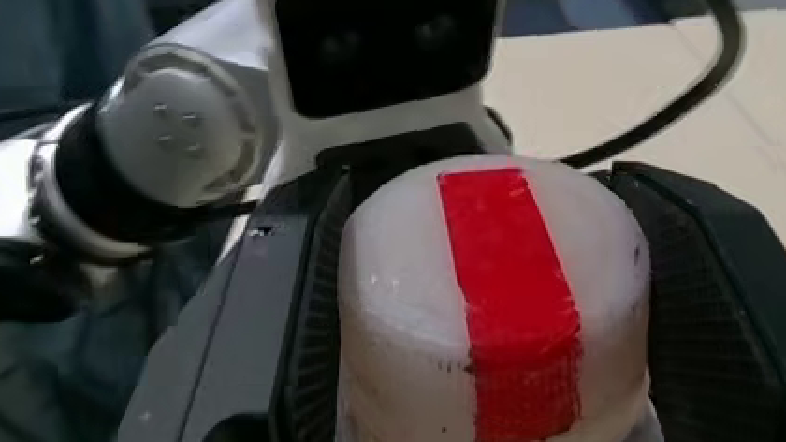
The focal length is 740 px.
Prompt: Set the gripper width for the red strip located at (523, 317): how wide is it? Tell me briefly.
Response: About 1.1 cm.

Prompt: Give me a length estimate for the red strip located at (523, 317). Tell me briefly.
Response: Maybe 3.3 cm.

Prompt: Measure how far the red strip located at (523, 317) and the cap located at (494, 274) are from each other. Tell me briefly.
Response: Close to 0.6 cm.

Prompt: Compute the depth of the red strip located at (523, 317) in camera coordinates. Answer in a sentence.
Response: I'd estimate 7.4 cm.

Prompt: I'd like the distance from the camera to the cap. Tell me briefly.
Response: 7.9 cm.

